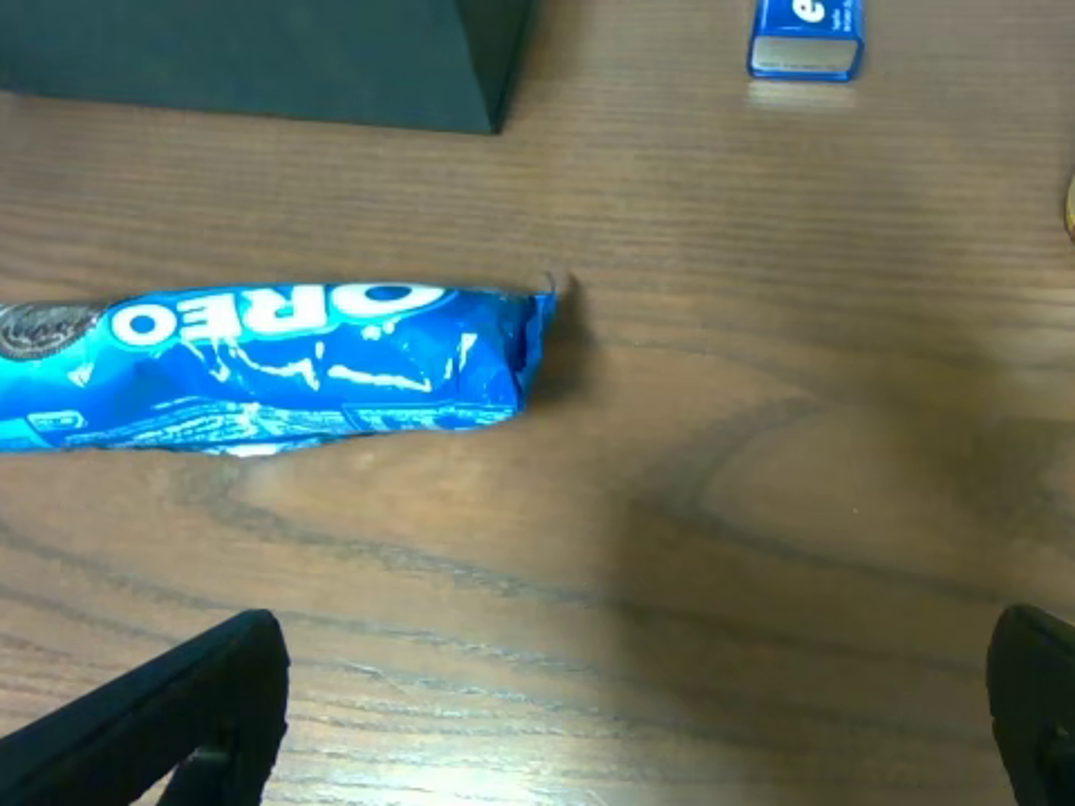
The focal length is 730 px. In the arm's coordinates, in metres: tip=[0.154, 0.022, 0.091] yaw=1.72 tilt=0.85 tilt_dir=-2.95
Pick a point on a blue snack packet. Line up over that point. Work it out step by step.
Blue snack packet: pixel (247, 370)
Where the gripper would land: (648, 695)
Gap right in the image ≈ -0.099 m
Gap up in the image ≈ 0.074 m
Image right, in the arm's axes = (cos(yaw), sin(yaw)) = (cos(1.72), sin(1.72)) = (-0.149, 0.989)
Image up, in the arm's axes = (-sin(yaw), cos(yaw)) = (-0.989, -0.149)
Move = gap right · image right + gap up · image up = -0.099 · (-0.149, 0.989) + 0.074 · (-0.989, -0.149) = (-0.058, -0.109) m
Goal = tip + move = (0.154, 0.022) + (-0.058, -0.109) = (0.096, -0.087) m
Length of the move = √((-0.058)² + (-0.109)²) = 0.123 m
Already lined up (within 0.02 m)? 0.123 ≥ 0.02, so no
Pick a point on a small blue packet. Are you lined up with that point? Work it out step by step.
Small blue packet: pixel (805, 45)
Where the gripper would land: (648, 695)
Gap right in the image ≈ 0.058 m
Gap up in the image ≈ 0.208 m
Image right, in the arm's axes = (cos(yaw), sin(yaw)) = (cos(1.72), sin(1.72)) = (-0.149, 0.989)
Image up, in the arm's axes = (-sin(yaw), cos(yaw)) = (-0.989, -0.149)
Move = gap right · image right + gap up · image up = 0.058 · (-0.149, 0.989) + 0.208 · (-0.989, -0.149) = (-0.214, 0.026) m
Goal = tip + move = (0.154, 0.022) + (-0.214, 0.026) = (-0.060, 0.048) m
Length of the move = √((-0.214)² + 0.026²) = 0.216 m
Lined up (within 0.02 m)? 0.216 ≥ 0.02, so no
